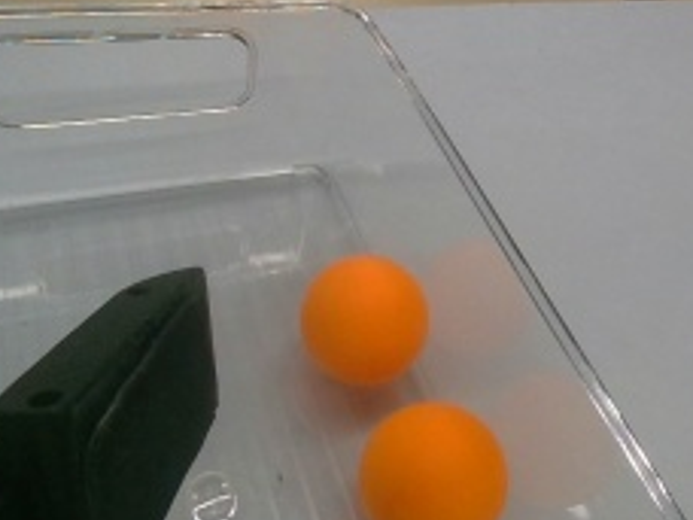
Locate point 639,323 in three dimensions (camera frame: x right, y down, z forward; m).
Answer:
(0.119, 0.026, 0.257)

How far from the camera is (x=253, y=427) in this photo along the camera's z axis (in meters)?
0.21

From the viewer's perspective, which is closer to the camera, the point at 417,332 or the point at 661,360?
the point at 417,332

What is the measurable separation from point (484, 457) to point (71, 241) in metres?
0.16

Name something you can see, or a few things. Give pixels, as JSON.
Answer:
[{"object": "clear plastic box", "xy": [110, 80]}]

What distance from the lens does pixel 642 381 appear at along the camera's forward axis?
0.784 ft

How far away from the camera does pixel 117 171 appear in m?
0.27

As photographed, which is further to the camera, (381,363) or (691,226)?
(691,226)

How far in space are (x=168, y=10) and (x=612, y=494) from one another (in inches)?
8.20

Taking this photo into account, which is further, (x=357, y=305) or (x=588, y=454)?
(x=588, y=454)

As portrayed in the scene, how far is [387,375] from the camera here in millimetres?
197

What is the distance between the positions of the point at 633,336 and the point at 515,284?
11.8 centimetres

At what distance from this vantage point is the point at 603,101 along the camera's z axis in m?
0.35

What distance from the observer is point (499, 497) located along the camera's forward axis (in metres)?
0.17

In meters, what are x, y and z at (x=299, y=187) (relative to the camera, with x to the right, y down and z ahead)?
(-0.018, -0.030, 0.275)

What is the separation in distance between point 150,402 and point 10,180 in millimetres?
209

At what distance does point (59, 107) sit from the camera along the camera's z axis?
0.925 ft

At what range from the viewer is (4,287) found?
0.23 meters
